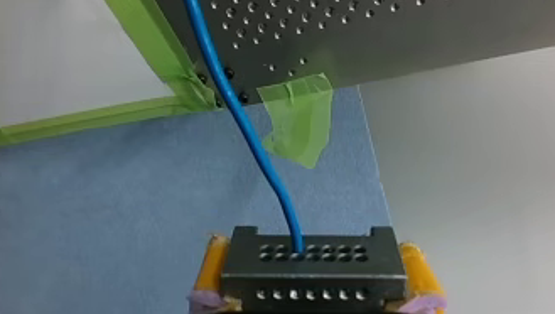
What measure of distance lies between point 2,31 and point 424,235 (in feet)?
1.81

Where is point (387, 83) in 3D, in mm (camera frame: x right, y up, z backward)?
(137, 92, -632)

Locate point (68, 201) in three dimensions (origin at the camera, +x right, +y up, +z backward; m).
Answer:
(-0.285, -0.062, -0.713)

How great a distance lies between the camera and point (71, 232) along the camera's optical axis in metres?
0.73

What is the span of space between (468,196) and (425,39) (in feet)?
1.03

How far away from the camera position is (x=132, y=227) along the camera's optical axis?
71.8cm

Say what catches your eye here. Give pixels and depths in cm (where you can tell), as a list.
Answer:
- connector (312,262)
- blue mat (117,220): 71.7 cm
- cable (243,127)

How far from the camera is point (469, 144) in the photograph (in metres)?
0.64

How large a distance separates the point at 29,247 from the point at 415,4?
62.8cm

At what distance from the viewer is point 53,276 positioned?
29.85 inches

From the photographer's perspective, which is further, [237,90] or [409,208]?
[409,208]

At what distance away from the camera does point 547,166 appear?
62.9 cm

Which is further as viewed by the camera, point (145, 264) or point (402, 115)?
point (145, 264)

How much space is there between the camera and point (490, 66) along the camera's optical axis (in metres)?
0.59

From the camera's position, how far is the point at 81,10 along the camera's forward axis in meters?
0.46

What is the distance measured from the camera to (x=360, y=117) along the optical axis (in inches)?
24.92

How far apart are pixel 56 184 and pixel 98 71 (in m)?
0.25

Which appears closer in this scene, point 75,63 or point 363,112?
point 75,63
